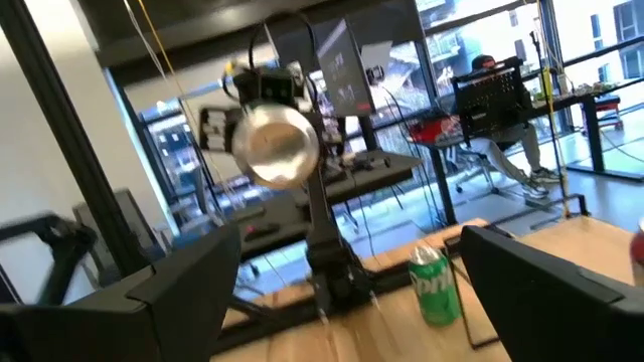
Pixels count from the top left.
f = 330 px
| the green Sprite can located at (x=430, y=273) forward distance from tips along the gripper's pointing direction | 33.3 cm. |
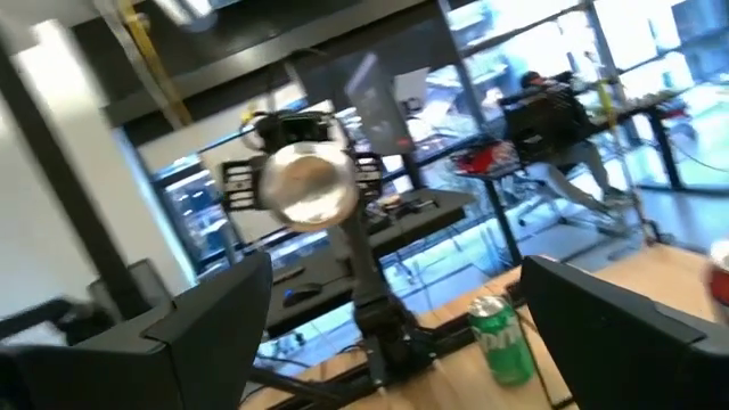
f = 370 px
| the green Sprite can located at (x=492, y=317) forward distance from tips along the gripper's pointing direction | 32.5 cm. |
